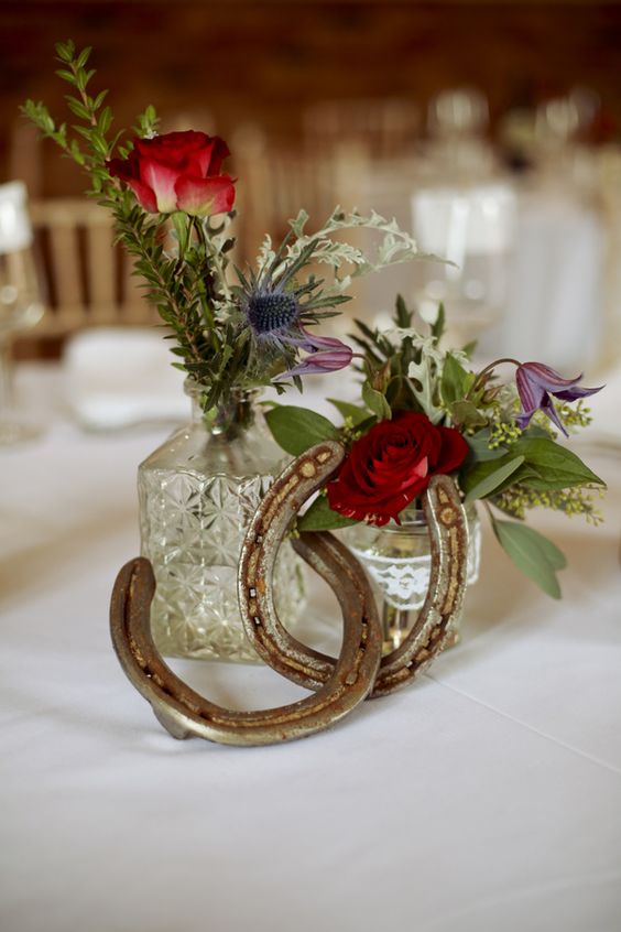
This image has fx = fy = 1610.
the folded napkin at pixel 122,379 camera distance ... 126.3 cm.
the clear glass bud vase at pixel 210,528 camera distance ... 80.1 cm.
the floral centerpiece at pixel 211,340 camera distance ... 76.8 cm.
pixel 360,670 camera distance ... 75.2 cm.
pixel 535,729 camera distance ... 74.6 cm.
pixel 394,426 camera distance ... 75.7 cm.
